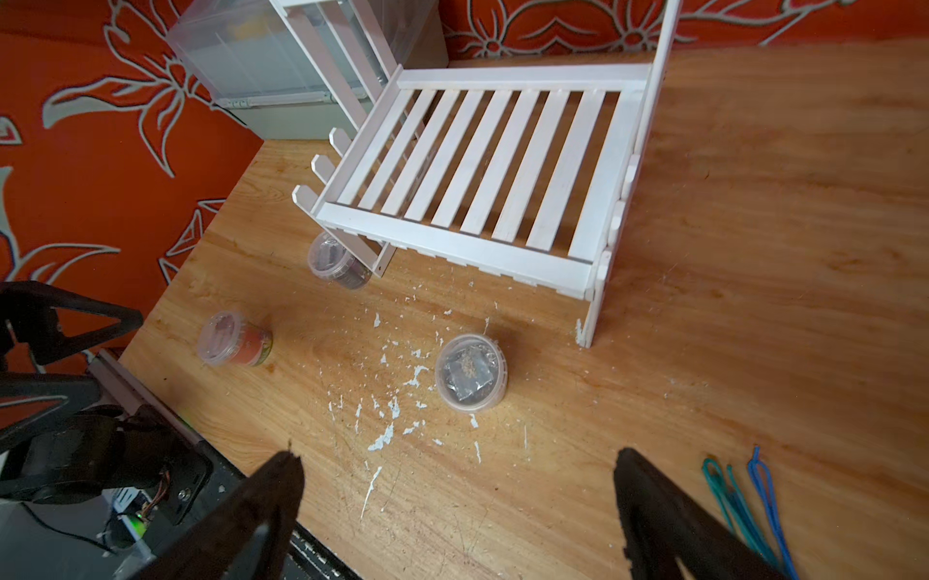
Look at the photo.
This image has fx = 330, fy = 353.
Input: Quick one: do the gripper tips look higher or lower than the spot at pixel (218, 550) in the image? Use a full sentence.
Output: The gripper tips are higher in the image.
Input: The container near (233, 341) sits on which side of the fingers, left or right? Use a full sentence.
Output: The side of the gripper that the container near (233, 341) is on is the left.
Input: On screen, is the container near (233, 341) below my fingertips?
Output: No.
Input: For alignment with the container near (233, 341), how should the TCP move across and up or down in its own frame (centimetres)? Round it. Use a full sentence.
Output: The alignment correction needed for the container near (233, 341) in the end effector's frame is 29 cm left and 17 cm down.
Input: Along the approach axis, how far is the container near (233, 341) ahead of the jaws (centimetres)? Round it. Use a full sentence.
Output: The remaining forward travel before the fingers are even with the container near (233, 341) is 28 cm.
